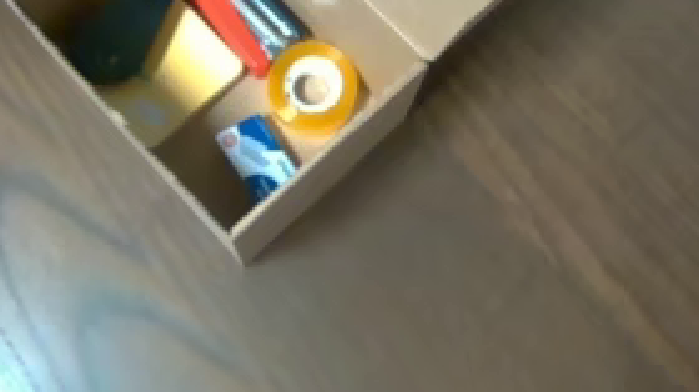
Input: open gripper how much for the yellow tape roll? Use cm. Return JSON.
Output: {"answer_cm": 5.4}
